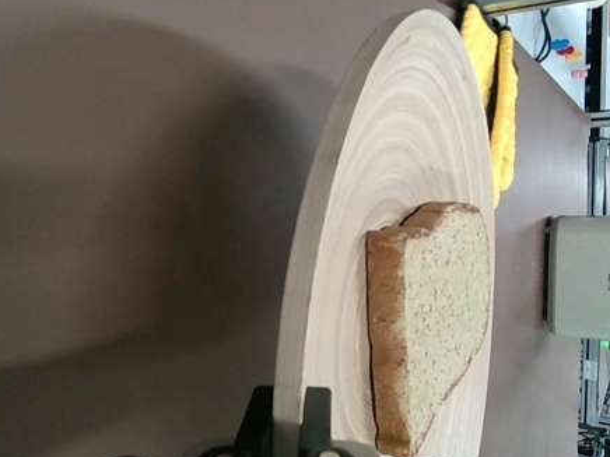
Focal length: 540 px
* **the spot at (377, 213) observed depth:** 0.251 meters
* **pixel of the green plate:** can't see any green plate
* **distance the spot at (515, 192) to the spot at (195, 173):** 0.709 meters
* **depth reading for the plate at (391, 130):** 0.245 meters
